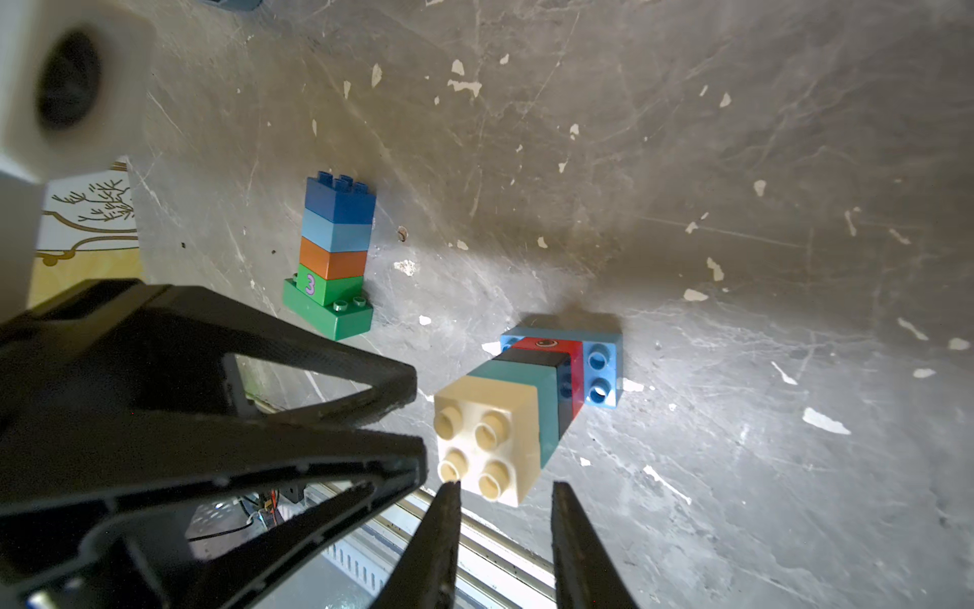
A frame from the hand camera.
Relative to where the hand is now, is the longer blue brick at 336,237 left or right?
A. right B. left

B

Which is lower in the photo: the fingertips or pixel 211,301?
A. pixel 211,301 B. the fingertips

B

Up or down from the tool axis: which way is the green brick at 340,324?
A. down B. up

A

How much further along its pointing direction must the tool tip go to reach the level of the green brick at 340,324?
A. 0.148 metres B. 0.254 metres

A

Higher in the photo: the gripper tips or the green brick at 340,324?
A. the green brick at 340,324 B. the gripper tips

A

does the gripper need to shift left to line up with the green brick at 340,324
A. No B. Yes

B

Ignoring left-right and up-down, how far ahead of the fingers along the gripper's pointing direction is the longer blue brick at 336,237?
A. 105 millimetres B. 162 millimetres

B

